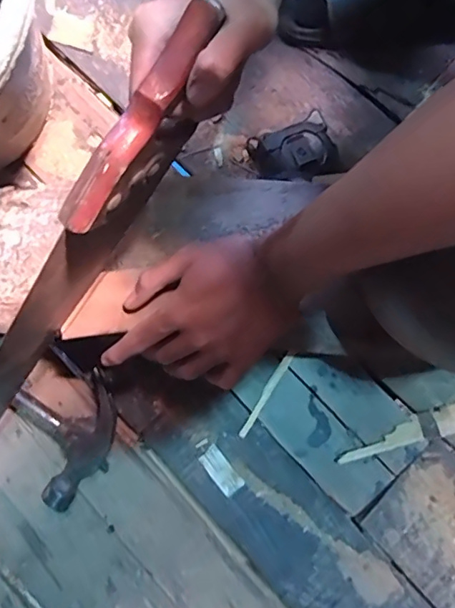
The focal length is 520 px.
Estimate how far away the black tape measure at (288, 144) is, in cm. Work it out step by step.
Edge pixels: (257, 172), (332, 139)
True size ~ 8.2 cm
Size in pixels = sqrt((332 - 257)**2 + (172 - 139)**2) = 82 px
Depth = focal length * true size / size in pixels = 520 * 8.2 / 82 = 52.0 cm
